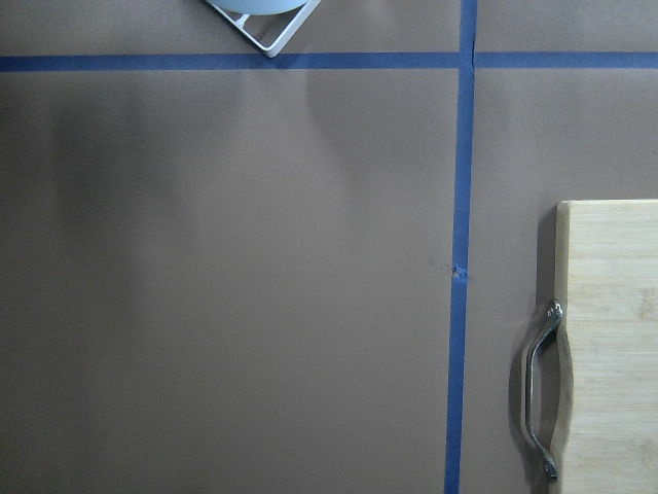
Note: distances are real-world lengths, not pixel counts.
line length the point at (644,339) to the point at (35,274):
39.1 centimetres
point-to-point distance the point at (415,424)–the point at (295,219):
15.7 centimetres
the point at (11,284) / the point at (205,268) distance:
13.2 centimetres
depth of the point at (644,339):
28.9 centimetres
